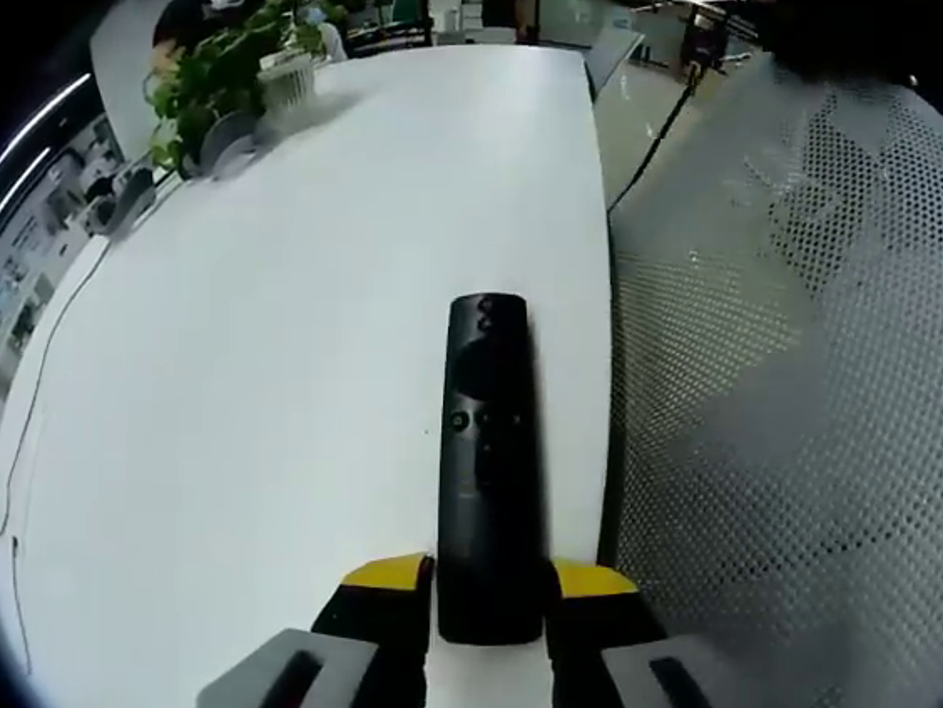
How far does the black remote control located at (489, 454) lie from the point of view of this shot? Use a full sentence.
Answer: The black remote control located at (489, 454) has a depth from the camera of 12.1 cm.
How wide should I open the fingers to get around the black remote control located at (489, 454)? Use a full sentence.
Answer: The black remote control located at (489, 454) has a width of 3.8 cm.
Estimate how far the black remote control located at (489, 454) lies from the white table located at (273, 370) in the physical scene. Use a full sentence.
Answer: The real-world distance between the white table located at (273, 370) and the black remote control located at (489, 454) is approximately 12.9 cm.
What's the z-distance of the white table located at (273, 370) from the camera? Use a full sentence.
Answer: Seen from the camera, the white table located at (273, 370) lies at a depth of 16.5 cm.
